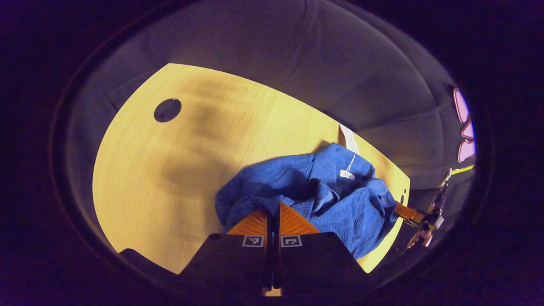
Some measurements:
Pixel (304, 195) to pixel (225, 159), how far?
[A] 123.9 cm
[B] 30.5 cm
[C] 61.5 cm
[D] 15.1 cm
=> D
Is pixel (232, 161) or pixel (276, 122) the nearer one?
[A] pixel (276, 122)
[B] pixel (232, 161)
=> B
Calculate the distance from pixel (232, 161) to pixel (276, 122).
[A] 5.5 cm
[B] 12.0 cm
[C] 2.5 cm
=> B
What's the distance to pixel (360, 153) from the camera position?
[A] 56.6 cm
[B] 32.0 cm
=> B
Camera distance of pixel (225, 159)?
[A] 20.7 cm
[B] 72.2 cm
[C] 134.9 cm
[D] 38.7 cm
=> A
